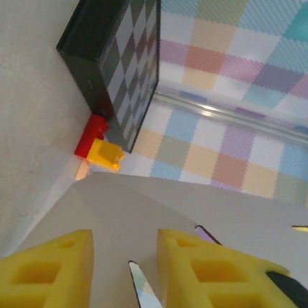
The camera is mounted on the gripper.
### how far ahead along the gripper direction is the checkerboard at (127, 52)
0.272 meters

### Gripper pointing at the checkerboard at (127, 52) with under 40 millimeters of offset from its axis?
yes

